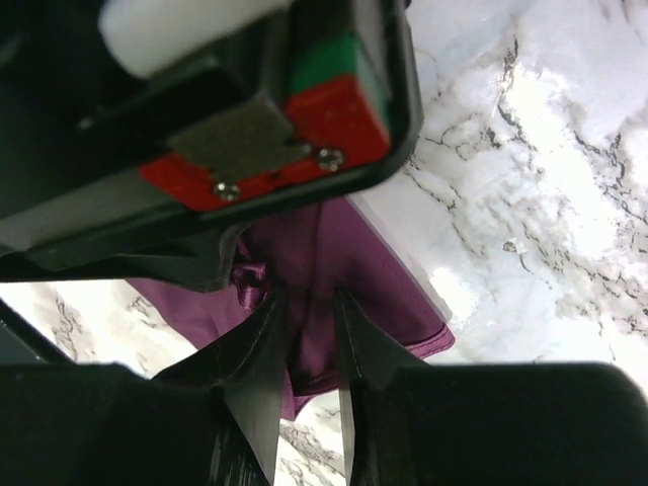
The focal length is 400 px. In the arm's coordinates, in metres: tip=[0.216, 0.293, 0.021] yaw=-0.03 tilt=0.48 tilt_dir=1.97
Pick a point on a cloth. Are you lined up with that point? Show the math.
Cloth: pixel (316, 248)
Spot straight below the gripper: (311, 295)
Gap right in the picture ≈ 0.002 m
Gap up in the picture ≈ 0.020 m
Picture right, in the arm's axes = (cos(yaw), sin(yaw)) = (cos(-0.03), sin(-0.03)) = (1.000, -0.030)
Picture up, in the arm's axes = (-sin(yaw), cos(yaw)) = (0.030, 1.000)
Move = gap right × picture right + gap up × picture up = 0.002 × (1.000, -0.030) + 0.020 × (0.030, 1.000) = (0.003, 0.020) m
New position = tip + move = (0.216, 0.293) + (0.003, 0.020) = (0.219, 0.313) m
Length of the move = √(0.003² + 0.020²) = 0.02022 m
Lined up (within 0.02 m)? 0.02022 ≥ 0.02, so no
